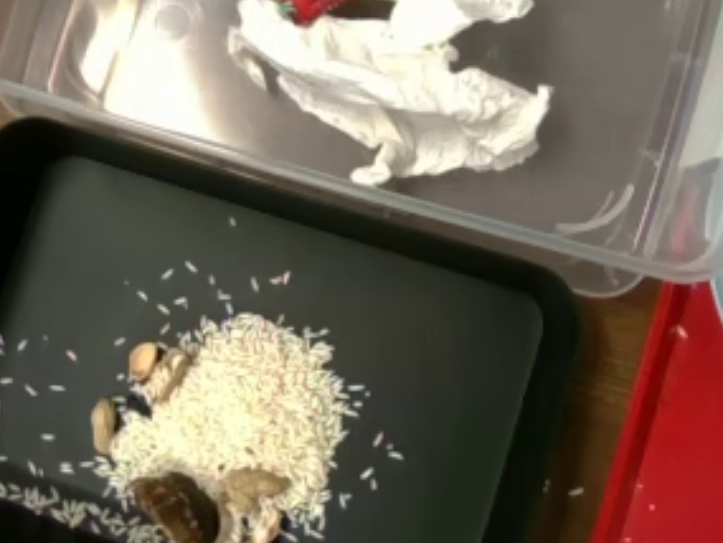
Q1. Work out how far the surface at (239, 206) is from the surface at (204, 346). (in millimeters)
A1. approx. 66 millimeters

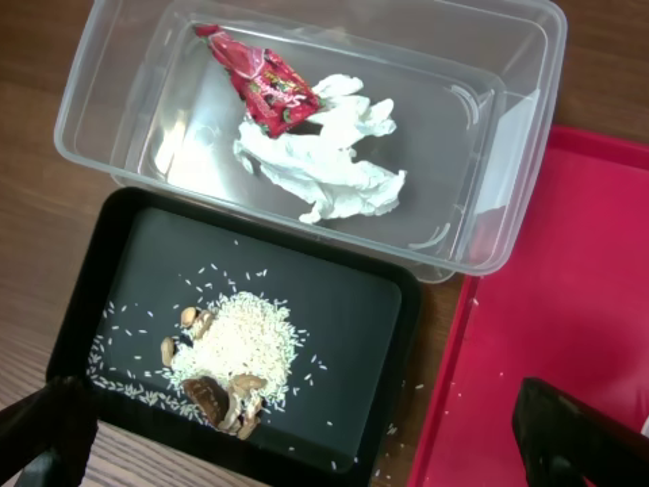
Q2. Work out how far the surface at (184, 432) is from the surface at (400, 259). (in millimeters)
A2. approx. 230 millimeters

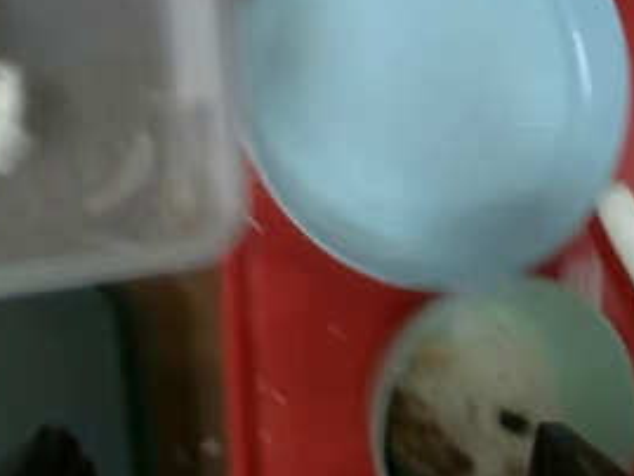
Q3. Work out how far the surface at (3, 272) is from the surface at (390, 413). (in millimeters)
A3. approx. 168 millimeters

